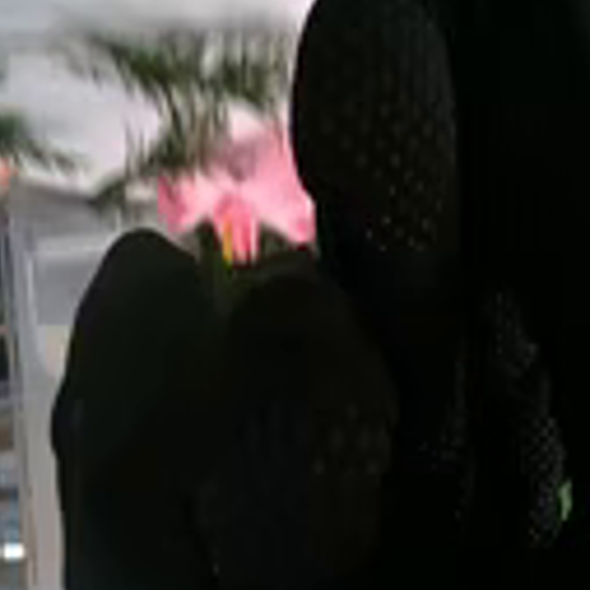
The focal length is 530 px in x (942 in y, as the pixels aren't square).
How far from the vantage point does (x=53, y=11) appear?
144 millimetres

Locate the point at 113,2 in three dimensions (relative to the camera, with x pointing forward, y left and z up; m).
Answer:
(0.143, 0.045, 0.042)

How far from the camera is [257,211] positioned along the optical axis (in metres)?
0.274

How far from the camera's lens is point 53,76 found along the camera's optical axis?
0.565 ft

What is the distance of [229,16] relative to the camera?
156mm

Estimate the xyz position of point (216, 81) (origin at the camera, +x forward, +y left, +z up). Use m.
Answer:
(0.188, 0.026, 0.041)

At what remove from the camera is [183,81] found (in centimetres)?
18.5

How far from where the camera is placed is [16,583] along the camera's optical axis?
3891 millimetres

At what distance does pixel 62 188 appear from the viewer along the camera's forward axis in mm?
262

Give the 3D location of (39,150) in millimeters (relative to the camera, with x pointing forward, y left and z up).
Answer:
(223, 97, 31)

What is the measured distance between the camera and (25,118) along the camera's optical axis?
0.196 m

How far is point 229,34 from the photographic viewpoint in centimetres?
16.4
